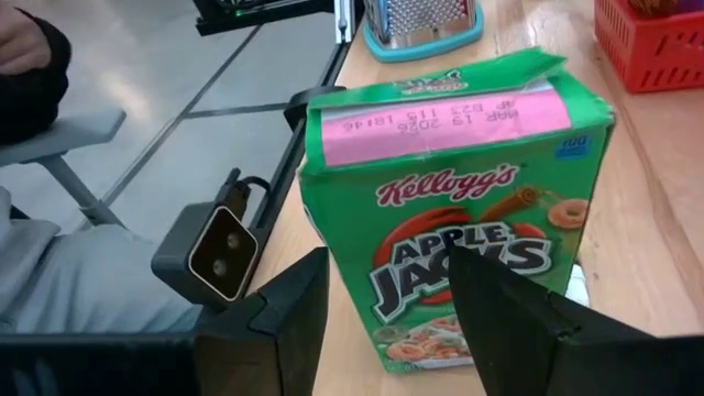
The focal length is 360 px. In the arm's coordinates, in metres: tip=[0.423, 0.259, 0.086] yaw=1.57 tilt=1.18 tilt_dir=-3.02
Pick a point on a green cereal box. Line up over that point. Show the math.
Green cereal box: at (462, 220)
Going straight down, the gripper lands at: (389, 260)
Gap right in the picture ~ 0.023 m
Gap up in the picture ~ -0.002 m
Picture right, in the arm's axes = (cos(yaw), sin(yaw)) = (cos(1.57), sin(1.57)) = (0.001, 1.000)
Picture up, in the arm's axes = (-sin(yaw), cos(yaw)) = (-1.000, 0.001)
Move = gap right * picture right + gap up * picture up = 0.023 * (0.001, 1.000) + (-0.002) * (-1.000, 0.001) = (0.002, 0.023) m
Target = tip + move = (0.423, 0.259) + (0.002, 0.023) = (0.425, 0.282) m
Length of the move = sqrt(0.002**2 + 0.023**2) = 0.023 m
Lined up to begin with (within 0.02 m)? 0.023 >= 0.02, so no
